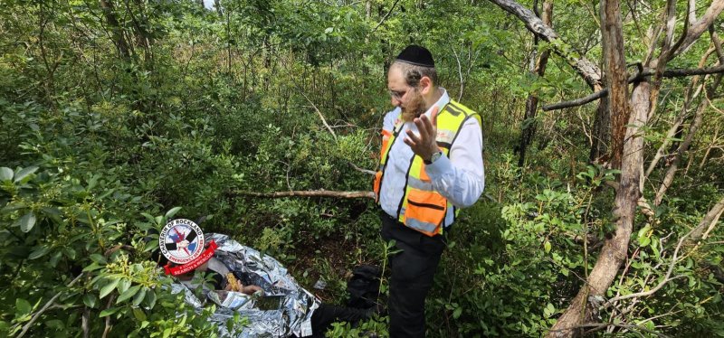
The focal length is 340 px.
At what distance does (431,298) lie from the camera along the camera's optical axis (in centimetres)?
266

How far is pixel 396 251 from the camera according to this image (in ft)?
7.50

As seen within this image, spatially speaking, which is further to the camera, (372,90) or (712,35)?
(372,90)

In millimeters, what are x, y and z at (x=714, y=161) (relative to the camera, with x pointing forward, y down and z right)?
(3969, -90, 4118)

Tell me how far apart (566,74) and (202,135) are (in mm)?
3632

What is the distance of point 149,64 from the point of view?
4043 millimetres

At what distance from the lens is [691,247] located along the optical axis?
7.22ft

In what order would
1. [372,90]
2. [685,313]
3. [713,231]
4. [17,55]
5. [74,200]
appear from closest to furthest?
[74,200] < [685,313] < [713,231] < [17,55] < [372,90]

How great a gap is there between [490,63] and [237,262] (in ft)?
19.5

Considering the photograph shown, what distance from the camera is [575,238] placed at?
2.51m

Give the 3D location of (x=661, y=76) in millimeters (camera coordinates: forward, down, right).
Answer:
(2379, -650, 2094)

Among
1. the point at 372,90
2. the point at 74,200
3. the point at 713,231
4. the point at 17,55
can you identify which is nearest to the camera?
the point at 74,200

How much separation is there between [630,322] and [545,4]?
4559 mm

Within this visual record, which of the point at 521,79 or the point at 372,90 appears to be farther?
the point at 372,90

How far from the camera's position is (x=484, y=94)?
23.1 feet

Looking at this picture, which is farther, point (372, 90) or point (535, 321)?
point (372, 90)

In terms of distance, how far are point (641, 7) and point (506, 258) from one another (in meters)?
3.70

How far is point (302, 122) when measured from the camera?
15.6 ft

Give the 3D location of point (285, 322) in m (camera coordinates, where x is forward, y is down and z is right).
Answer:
(2.48, 1.12, -0.56)

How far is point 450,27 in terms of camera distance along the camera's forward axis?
7.48 m

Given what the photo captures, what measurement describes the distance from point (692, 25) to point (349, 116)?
477 centimetres

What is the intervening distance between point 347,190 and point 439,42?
509 centimetres

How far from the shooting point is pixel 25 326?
2.88 feet
